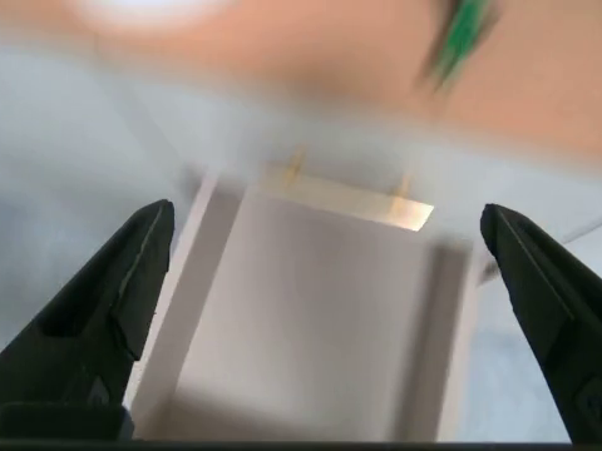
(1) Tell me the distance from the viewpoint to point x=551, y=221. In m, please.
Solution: approximately 0.287 meters
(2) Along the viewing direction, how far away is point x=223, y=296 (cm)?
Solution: approximately 60.3 centimeters
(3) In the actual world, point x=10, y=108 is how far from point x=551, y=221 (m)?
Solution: approximately 0.442 meters
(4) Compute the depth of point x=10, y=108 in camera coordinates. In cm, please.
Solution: approximately 35.0 centimeters
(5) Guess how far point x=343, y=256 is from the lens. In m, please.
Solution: approximately 0.606 meters
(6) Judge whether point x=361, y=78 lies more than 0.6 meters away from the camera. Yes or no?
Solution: no
